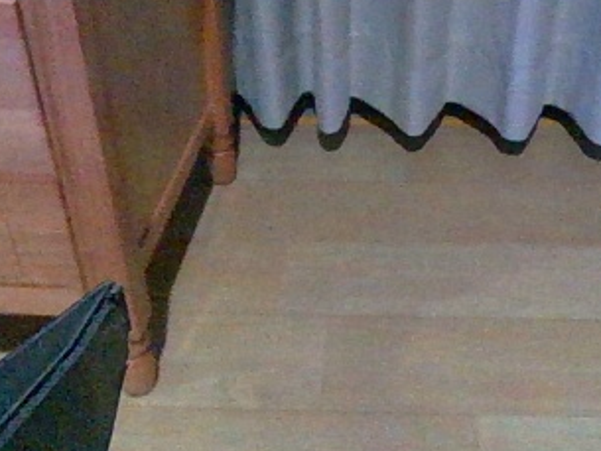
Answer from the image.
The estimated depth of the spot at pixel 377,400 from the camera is 766 mm.
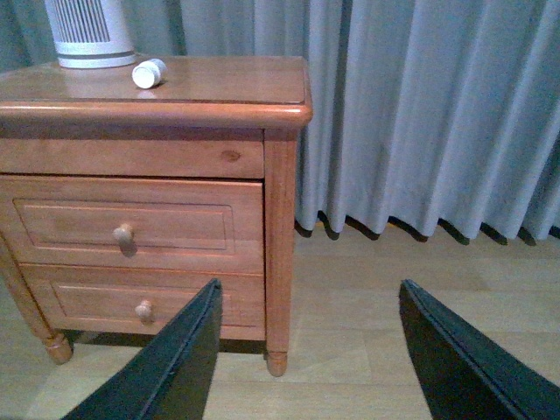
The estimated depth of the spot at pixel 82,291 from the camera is 556 mm.
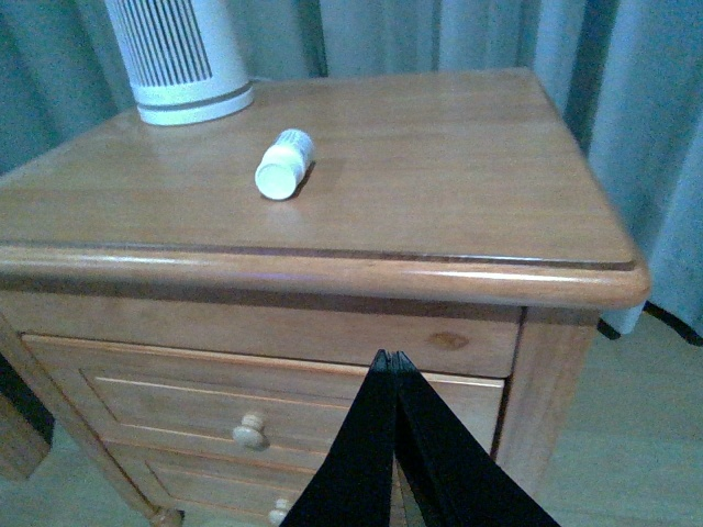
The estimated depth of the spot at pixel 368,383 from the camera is 86 mm.
